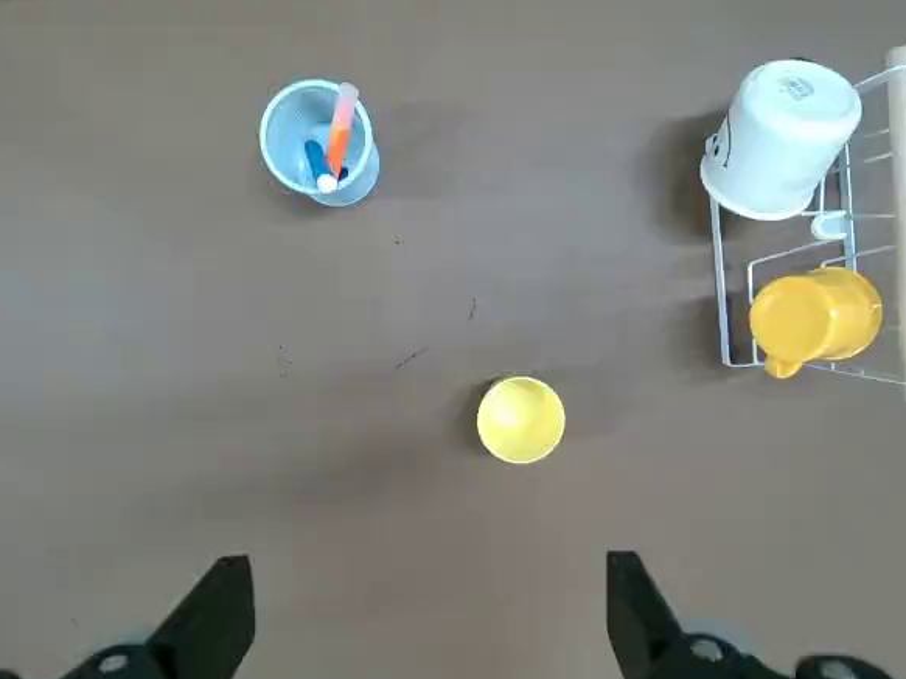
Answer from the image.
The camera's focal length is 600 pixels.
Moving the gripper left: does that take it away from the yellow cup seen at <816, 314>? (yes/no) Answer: yes
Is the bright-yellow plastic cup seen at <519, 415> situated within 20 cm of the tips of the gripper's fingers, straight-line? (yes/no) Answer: no
